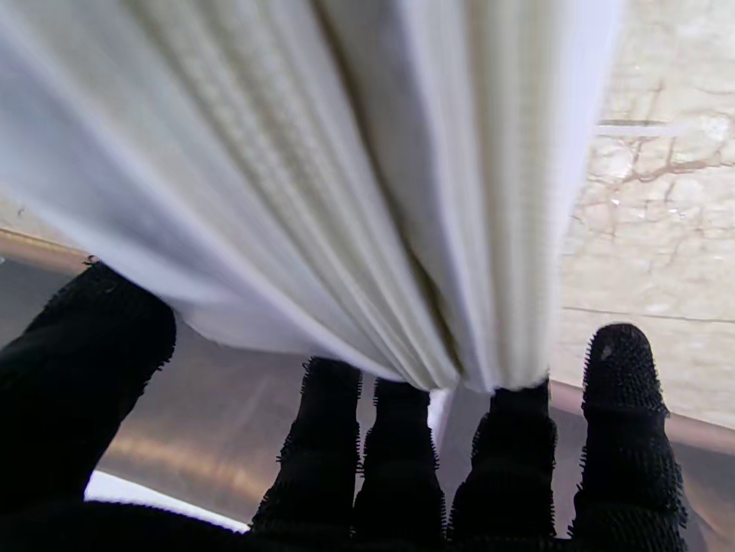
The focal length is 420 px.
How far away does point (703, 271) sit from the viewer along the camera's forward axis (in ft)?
0.71

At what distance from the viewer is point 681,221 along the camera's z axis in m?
0.19

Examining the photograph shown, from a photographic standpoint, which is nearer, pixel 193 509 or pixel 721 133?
pixel 721 133

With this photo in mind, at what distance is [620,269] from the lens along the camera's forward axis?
23.9 cm

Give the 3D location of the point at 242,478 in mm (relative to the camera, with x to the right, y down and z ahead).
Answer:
(-115, 187, 391)

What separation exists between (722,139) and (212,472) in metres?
0.44

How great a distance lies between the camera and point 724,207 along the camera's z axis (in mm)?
177

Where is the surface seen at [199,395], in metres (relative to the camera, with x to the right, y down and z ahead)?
(-0.172, 0.123, 0.445)

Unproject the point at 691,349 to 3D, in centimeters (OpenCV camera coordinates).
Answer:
(23.9, 5.4, 28.6)

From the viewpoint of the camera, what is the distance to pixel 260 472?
392 mm

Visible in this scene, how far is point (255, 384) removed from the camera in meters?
0.45

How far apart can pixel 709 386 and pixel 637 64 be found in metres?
0.32

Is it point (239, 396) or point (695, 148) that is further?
point (239, 396)

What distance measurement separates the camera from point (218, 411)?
43.2cm

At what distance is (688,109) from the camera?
5.83 inches

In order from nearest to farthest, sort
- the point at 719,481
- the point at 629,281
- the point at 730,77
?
the point at 730,77 < the point at 629,281 < the point at 719,481

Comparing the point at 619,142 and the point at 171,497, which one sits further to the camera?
the point at 171,497

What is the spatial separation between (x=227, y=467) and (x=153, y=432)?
87mm

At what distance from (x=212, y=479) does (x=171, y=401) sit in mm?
96

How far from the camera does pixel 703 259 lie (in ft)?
0.68

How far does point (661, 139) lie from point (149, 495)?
46.8 centimetres

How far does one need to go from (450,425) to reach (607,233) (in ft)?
0.87

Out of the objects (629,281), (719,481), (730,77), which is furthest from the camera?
(719,481)
